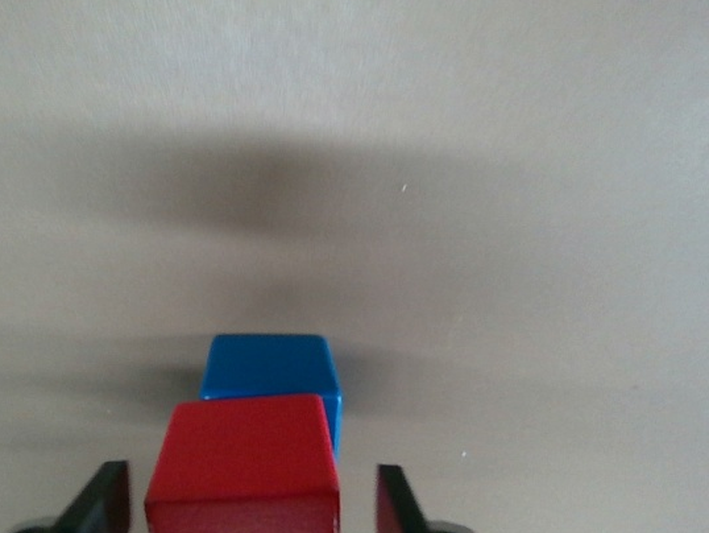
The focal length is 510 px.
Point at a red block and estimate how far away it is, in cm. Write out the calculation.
Location: (241, 505)
Edge pixels: (145, 507), (339, 502)
Span in pixels = √((339 - 145)² + (507 - 502)²) = 194 px
True span ≈ 4.8 cm
Depth = focal length × true span / span in pixels = 510 × 4.8 / 194 = 12.6 cm
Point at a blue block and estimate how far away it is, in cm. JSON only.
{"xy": [248, 364], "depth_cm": 19.2}
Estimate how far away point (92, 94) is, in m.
0.18
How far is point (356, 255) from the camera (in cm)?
20.8
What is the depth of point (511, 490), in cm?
25.4
